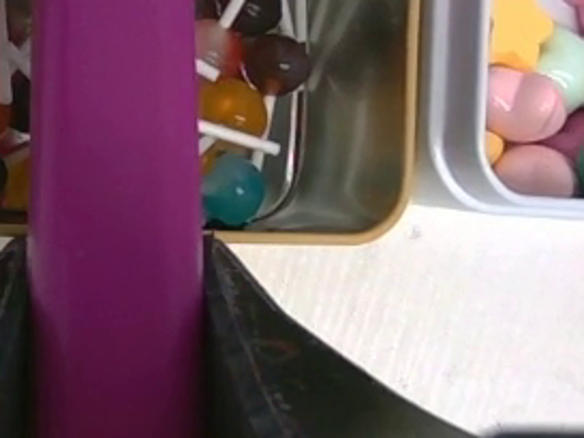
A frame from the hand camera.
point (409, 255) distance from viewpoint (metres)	0.233
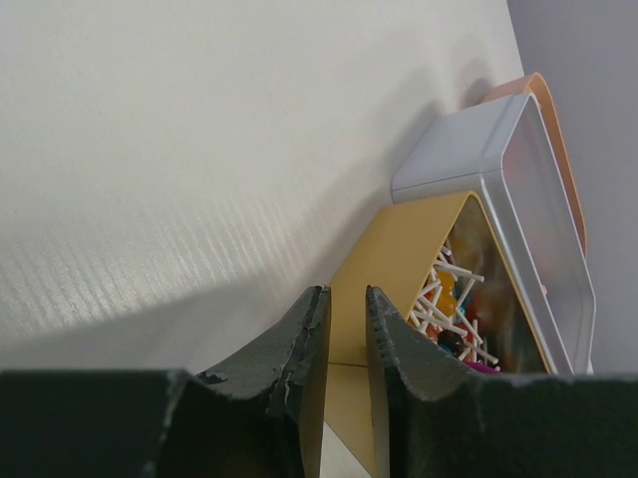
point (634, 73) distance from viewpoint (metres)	0.467
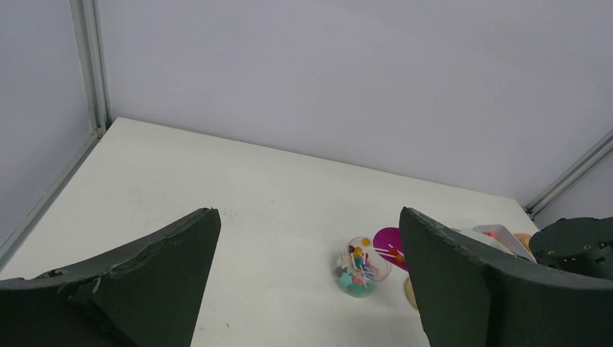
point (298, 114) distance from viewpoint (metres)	0.718
